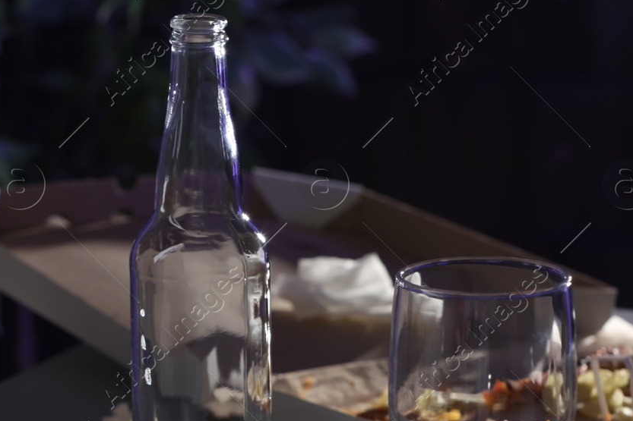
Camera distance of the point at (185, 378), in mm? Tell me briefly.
The point at (185, 378) sits 841mm from the camera.

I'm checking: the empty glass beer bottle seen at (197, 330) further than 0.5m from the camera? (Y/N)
Y

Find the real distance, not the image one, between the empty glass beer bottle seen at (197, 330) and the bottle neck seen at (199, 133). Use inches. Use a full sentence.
The 3D distance between the empty glass beer bottle seen at (197, 330) and the bottle neck seen at (199, 133) comes to 3in.

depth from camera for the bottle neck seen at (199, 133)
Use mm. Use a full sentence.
Seen from the camera, the bottle neck seen at (199, 133) lies at a depth of 822mm.

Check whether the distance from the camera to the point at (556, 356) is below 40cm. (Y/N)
N

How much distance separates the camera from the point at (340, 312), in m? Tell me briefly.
The point at (340, 312) sits 1.11m from the camera.

